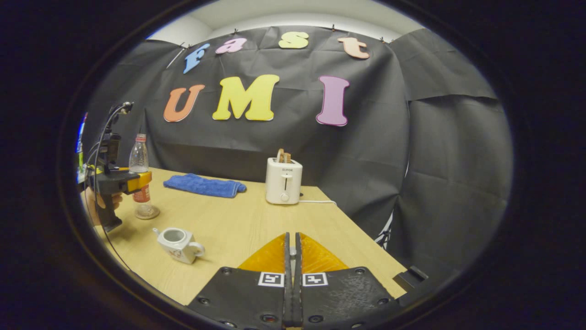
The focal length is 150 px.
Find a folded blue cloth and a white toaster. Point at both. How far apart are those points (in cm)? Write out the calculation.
Folded blue cloth: at (203, 185), depth: about 56.4 cm
White toaster: at (284, 185), depth: about 52.0 cm
Gap across the image: about 34.3 cm
Depth gap = 56.4 - 52.0 = 4.4 cm
Total distance = sqrt(gap across the image^2 + depth gap^2) = sqrt(34.3^2 + 4.4^2) = 34.6 cm
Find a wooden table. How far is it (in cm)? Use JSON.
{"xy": [238, 224], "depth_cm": 36.1}
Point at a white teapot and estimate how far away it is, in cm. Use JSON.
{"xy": [176, 243], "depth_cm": 15.8}
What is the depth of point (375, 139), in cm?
62.1
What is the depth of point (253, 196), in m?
0.587
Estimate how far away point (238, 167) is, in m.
0.740
